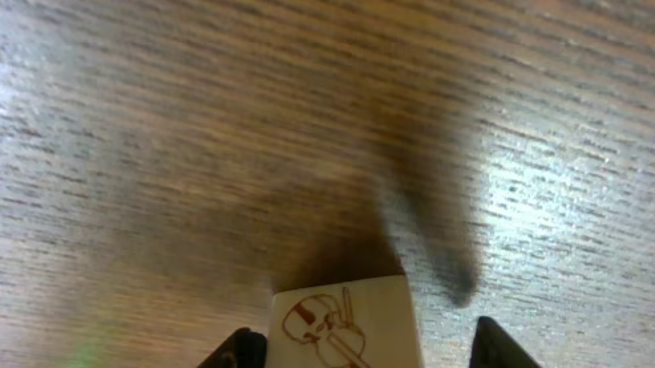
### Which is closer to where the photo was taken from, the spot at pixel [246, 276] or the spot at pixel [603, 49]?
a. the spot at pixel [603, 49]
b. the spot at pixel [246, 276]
a

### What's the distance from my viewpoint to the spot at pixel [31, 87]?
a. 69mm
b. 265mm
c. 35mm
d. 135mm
a

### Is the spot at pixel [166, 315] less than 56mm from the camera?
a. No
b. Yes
a

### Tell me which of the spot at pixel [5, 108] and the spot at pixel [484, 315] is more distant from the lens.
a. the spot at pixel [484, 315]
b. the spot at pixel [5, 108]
a

